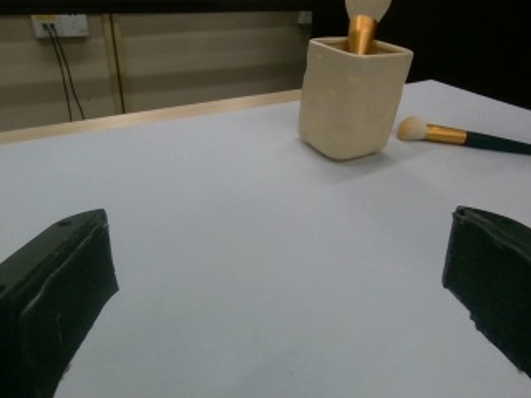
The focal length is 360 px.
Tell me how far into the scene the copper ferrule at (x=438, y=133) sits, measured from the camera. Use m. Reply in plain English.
The copper ferrule at (x=438, y=133) is at a depth of 0.428 m.
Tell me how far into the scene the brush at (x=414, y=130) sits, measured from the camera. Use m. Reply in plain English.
The brush at (x=414, y=130) is at a depth of 0.430 m.
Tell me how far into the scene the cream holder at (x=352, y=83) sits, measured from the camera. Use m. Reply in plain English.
The cream holder at (x=352, y=83) is at a depth of 0.327 m.
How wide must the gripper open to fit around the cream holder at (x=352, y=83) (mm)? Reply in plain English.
The real-world width of the cream holder at (x=352, y=83) is close to 94 mm.
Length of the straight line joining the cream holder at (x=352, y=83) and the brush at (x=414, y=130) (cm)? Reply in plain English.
Measured point to point, the cream holder at (x=352, y=83) and the brush at (x=414, y=130) are 14.9 cm apart.
